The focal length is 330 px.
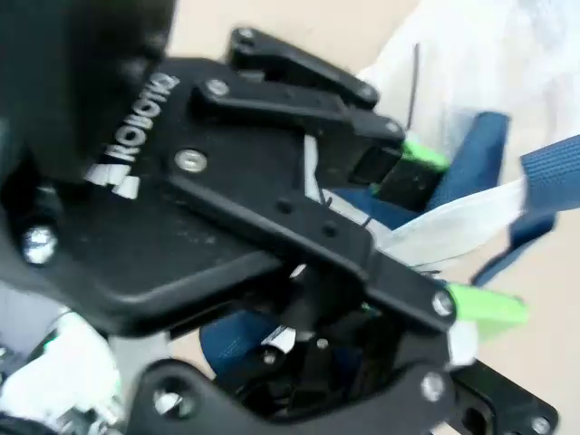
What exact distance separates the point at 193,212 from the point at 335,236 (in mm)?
33

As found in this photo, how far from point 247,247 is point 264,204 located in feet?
0.034

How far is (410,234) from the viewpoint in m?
0.122

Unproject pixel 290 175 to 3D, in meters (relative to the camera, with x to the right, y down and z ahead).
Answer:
(0.001, -0.014, 0.086)

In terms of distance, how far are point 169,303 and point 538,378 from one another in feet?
1.429

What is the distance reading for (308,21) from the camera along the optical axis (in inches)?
13.09

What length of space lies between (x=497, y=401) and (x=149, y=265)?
94mm

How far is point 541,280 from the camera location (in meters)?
0.287

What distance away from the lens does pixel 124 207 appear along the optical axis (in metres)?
0.067

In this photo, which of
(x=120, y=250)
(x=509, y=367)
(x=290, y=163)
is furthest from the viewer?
(x=509, y=367)

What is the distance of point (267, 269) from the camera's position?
74mm

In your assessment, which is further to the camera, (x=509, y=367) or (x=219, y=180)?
(x=509, y=367)

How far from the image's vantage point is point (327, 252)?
7.3cm

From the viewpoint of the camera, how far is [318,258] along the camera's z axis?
0.074 m

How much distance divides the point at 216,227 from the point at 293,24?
35.6 centimetres

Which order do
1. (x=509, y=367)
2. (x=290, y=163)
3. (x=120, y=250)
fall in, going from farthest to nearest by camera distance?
(x=509, y=367), (x=290, y=163), (x=120, y=250)

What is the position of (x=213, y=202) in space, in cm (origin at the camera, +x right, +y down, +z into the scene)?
(-1.6, -0.5, 7.0)

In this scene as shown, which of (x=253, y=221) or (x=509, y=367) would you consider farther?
(x=509, y=367)

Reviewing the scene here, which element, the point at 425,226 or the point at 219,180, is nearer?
the point at 219,180

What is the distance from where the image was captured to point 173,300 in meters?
0.063

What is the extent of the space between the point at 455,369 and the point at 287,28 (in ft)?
1.237

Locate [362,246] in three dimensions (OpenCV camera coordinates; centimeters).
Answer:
(1.8, 0.5, 7.8)

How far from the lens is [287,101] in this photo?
92 mm
